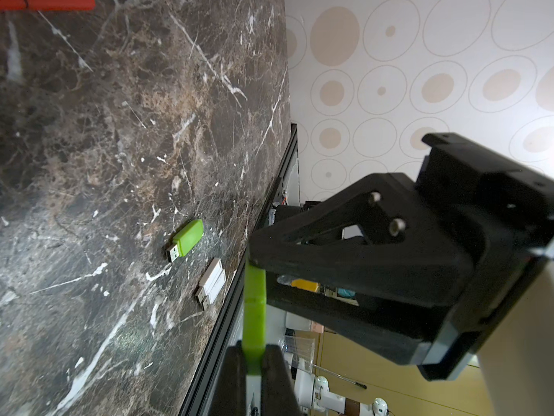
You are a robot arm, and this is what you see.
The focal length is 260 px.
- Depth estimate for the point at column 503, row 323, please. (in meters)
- 0.110 meters.
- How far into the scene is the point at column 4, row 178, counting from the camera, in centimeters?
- 10.2 centimeters.
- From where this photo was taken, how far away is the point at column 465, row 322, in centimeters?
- 10.8 centimeters.
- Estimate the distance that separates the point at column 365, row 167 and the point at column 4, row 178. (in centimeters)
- 76.2 centimeters.
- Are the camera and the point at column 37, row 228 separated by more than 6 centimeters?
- Yes.
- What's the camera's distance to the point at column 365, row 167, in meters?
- 0.763 meters.
